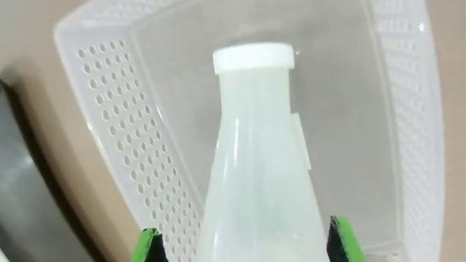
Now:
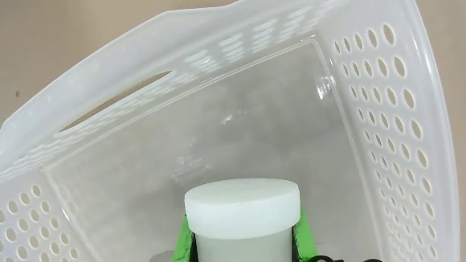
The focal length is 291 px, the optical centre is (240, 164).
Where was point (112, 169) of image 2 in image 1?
[187, 32]
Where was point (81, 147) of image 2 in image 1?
[165, 14]
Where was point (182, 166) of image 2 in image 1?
[241, 34]
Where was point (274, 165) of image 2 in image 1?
[310, 42]
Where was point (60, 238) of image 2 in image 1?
[133, 82]
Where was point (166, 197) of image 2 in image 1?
hidden
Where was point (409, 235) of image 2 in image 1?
[408, 110]
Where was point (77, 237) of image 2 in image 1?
[145, 86]
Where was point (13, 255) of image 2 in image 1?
[96, 79]
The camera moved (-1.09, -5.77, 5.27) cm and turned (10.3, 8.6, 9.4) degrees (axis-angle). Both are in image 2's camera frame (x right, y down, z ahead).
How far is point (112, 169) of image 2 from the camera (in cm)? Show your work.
Match in image 1: (187, 32)
Lens distortion: too large to triangulate
Depth by eye ~ 16.2 cm
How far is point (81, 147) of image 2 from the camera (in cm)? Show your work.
Match in image 1: (165, 14)
Lens distortion: too large to triangulate
Depth by eye ~ 15.8 cm
